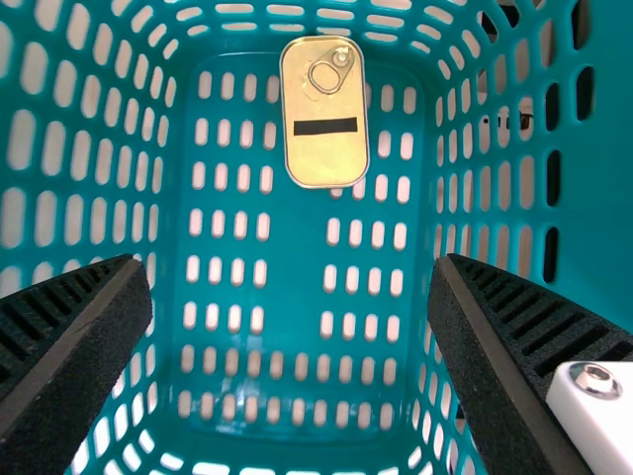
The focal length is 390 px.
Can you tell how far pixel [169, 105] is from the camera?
~0.28 m.
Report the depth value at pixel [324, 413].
~0.31 m.
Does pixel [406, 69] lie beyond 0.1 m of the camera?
Yes.
